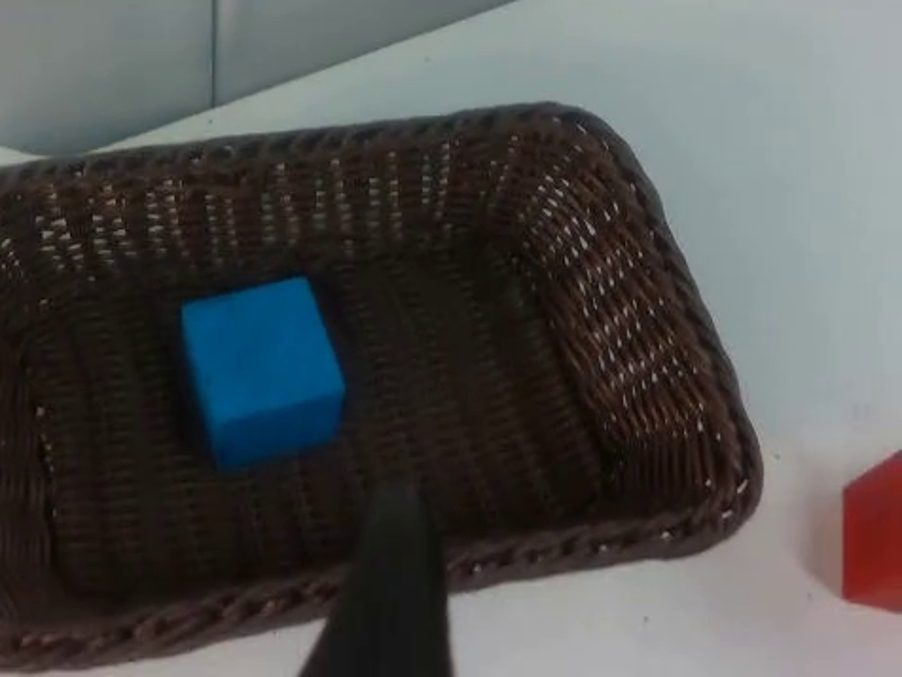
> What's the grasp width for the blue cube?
0.053 meters.
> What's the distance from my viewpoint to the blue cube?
0.425 meters.
